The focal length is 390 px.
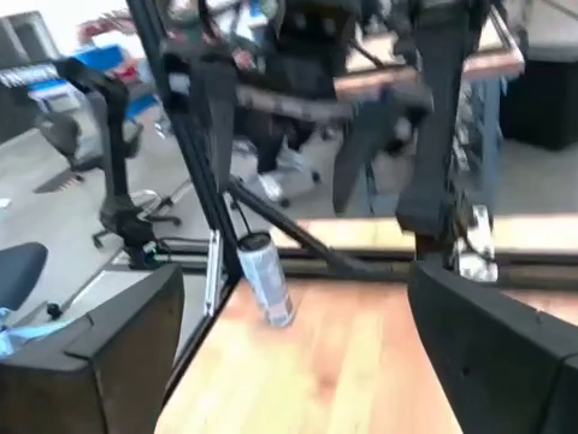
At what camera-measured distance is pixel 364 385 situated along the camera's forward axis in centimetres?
51.2

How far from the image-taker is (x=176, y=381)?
0.58 m

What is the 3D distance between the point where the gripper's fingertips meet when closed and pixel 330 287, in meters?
0.59

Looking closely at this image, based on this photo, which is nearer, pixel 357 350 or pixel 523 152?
pixel 357 350

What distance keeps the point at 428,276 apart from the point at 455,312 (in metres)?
0.01

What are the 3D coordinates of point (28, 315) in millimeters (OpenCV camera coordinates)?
(-1558, 587, 2212)

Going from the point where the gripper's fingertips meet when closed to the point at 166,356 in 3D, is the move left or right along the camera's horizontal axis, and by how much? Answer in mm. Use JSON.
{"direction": "left", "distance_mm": 30}

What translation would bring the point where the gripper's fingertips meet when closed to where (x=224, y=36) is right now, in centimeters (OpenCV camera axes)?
(-4.3, -13.3, 13.7)

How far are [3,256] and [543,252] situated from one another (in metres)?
2.26

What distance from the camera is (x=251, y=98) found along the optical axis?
0.26m

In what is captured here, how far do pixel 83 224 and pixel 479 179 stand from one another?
2.90m

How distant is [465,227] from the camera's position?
61.3cm

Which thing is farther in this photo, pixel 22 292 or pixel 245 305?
pixel 22 292

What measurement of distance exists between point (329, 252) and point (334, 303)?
0.277 ft

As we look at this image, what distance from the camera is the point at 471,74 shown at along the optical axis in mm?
1576

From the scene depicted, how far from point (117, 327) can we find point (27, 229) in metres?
4.05

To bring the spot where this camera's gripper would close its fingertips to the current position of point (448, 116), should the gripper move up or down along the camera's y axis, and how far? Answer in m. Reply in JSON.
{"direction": "up", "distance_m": 0.147}

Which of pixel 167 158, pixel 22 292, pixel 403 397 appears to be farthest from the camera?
pixel 167 158

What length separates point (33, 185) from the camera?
445.6cm

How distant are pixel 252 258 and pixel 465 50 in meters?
0.38

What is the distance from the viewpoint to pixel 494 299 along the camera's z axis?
8.5 cm

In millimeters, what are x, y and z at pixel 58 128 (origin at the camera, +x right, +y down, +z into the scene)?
(-1510, -580, 2440)

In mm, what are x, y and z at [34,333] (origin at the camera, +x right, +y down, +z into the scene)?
(-1383, 632, 2013)

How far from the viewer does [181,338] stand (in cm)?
65.5

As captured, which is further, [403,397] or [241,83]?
[403,397]

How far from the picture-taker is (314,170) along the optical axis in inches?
112.02

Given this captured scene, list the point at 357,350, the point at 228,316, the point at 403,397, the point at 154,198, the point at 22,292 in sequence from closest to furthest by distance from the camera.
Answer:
1. the point at 403,397
2. the point at 357,350
3. the point at 228,316
4. the point at 22,292
5. the point at 154,198
